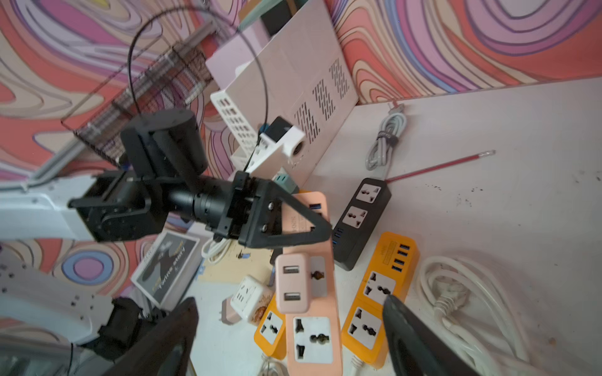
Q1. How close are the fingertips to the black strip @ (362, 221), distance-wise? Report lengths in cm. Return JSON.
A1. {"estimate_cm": 28.6}

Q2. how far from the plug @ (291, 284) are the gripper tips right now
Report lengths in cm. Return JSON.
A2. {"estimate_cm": 7.4}

